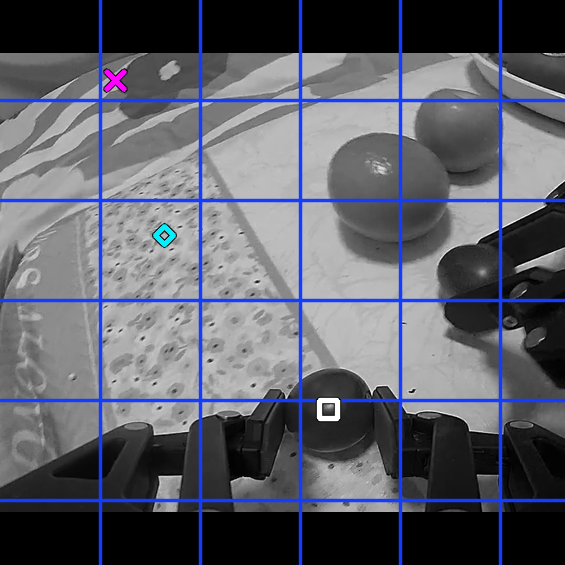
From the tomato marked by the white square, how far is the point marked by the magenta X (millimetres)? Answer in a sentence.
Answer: In the real scene, the tomato marked by the white square and the point marked by the magenta X are separated by 987 mm, point to point.
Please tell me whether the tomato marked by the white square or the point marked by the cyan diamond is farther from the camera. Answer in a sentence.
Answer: Measured from the camera, the farther of the tomato marked by the white square and the point marked by the cyan diamond is the point marked by the cyan diamond.
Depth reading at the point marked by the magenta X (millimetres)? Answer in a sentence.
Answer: Measured from the camera, the point marked by the magenta X is 864 mm away.
